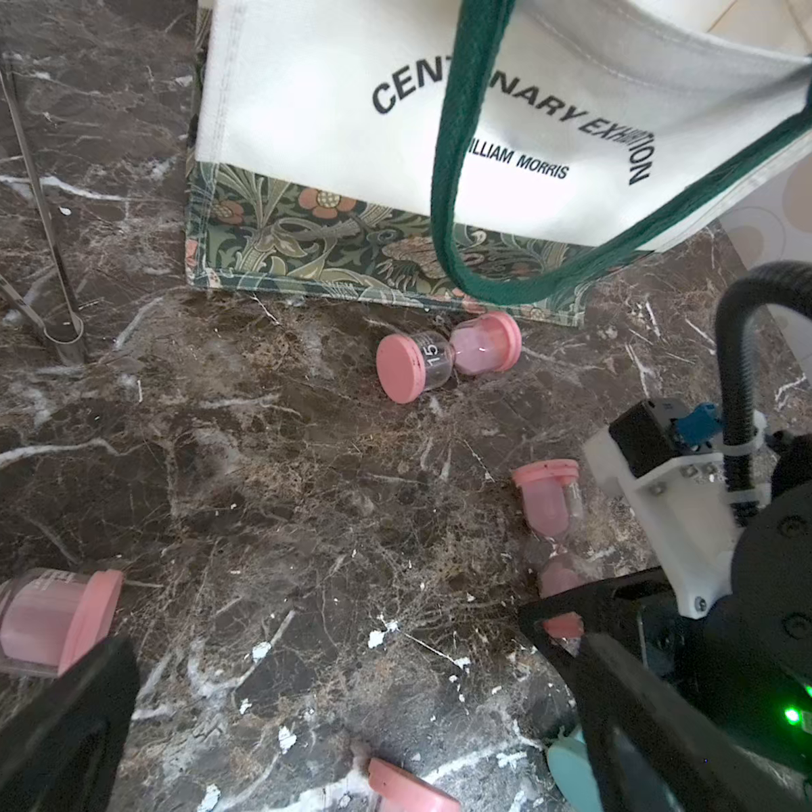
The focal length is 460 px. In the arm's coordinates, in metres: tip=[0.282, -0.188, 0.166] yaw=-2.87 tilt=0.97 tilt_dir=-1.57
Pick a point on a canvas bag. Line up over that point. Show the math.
Canvas bag: at (618, 114)
Where the gripper would land: (241, 648)
Gap right in the image ≈ 0.122 m
Gap up in the image ≈ 0.205 m
Image right, in the arm's axes = (cos(yaw), sin(yaw)) = (cos(-2.87), sin(-2.87)) = (-0.963, -0.268)
Image up, in the arm's axes = (-sin(yaw), cos(yaw)) = (0.268, -0.963)
Move = gap right × image right + gap up × image up = 0.122 × (-0.963, -0.268) + 0.205 × (0.268, -0.963) = (-0.063, -0.230) m
Target = tip + move = (0.282, -0.188) + (-0.063, -0.230) = (0.219, -0.418) m
Distance to move = √((-0.063)² + (-0.230)²) = 0.238 m
Lined up before the move (within 0.02 m)? 0.238 ≥ 0.02, so no
